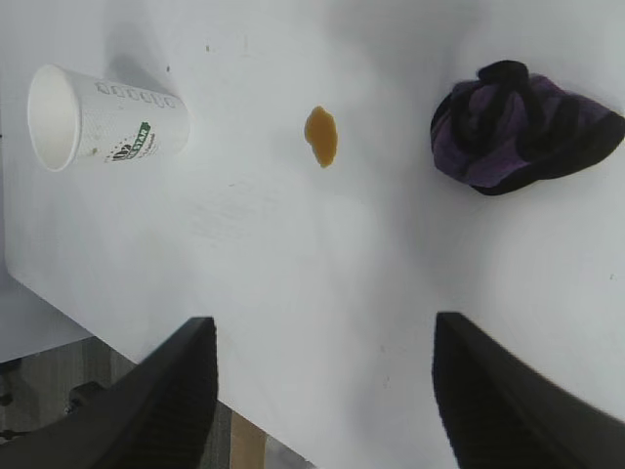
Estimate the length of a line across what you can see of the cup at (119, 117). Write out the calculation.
Physical size ≈ 13.0 cm
Edges: (28, 117), (188, 117)
Size in pixels = 188 − 28 = 160 px
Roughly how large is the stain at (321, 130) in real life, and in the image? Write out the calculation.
Physical size ≈ 4.4 cm
Edges: (321, 106), (321, 165)
Size in pixels = 165 − 106 = 59 px
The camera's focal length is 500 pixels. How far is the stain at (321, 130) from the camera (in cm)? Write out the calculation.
Depth = focal length × physical size ÷ size in pixels = 500 × 4.4 ÷ 59 = 37.3 cm
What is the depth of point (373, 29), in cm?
35.0
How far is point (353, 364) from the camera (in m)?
0.37
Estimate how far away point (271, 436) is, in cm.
42.4
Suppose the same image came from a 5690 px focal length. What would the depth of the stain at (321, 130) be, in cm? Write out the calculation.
Depth = focal length × physical size ÷ size in pixels = 5690 × 4.4 ÷ 59 = 424.3 cm
